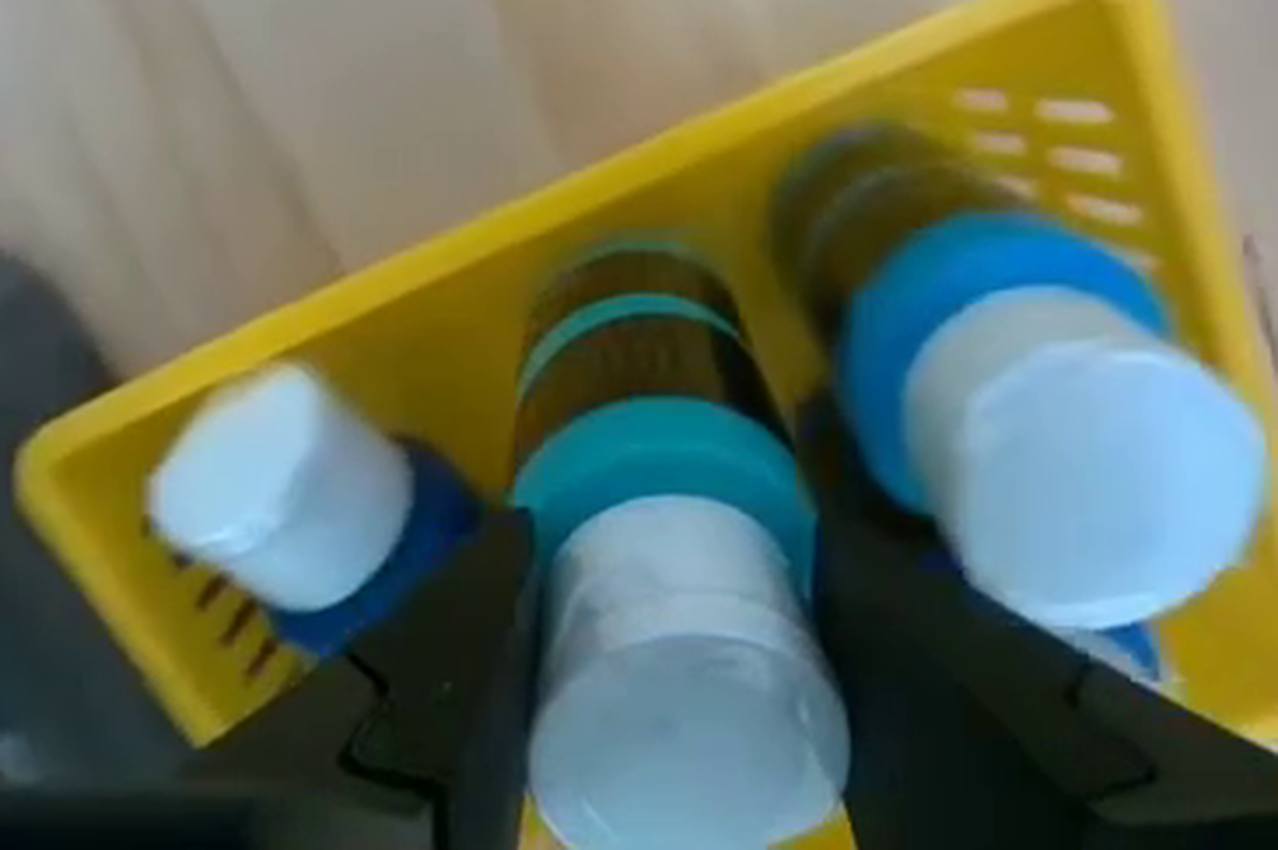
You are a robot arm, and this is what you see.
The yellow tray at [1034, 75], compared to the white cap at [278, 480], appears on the right side in the image.
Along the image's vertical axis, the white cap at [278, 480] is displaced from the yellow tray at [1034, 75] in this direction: down.
